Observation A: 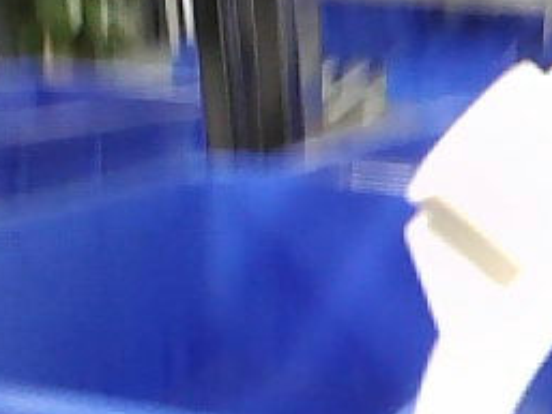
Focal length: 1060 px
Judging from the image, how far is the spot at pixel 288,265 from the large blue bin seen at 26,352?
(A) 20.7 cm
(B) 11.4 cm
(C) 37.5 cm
A
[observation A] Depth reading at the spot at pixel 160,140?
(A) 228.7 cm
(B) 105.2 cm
B
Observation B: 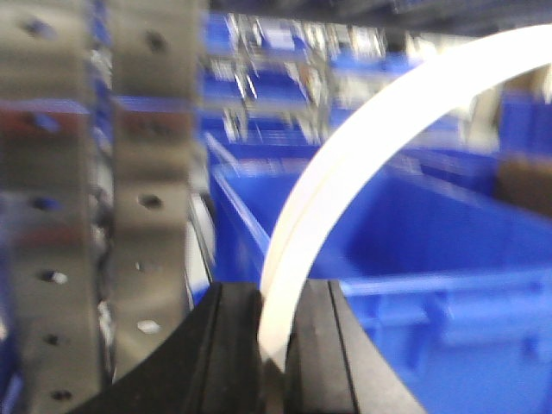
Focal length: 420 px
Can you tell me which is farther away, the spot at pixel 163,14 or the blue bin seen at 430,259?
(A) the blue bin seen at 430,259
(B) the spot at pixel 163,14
A
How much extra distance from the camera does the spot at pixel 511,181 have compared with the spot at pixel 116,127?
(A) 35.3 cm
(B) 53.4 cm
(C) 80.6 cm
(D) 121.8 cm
B
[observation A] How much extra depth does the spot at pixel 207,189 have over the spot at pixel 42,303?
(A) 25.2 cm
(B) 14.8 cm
B
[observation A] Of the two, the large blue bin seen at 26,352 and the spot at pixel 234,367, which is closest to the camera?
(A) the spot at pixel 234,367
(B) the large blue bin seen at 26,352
B
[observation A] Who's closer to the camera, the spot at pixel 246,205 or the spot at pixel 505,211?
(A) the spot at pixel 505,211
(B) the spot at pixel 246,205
A
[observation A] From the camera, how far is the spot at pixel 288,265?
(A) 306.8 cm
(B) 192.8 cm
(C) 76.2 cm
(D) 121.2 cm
C
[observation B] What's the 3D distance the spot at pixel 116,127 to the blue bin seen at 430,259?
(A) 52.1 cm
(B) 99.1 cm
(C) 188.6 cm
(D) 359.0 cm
A
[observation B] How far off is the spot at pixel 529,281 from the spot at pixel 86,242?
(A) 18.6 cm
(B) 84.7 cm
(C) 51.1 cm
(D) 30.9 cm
D
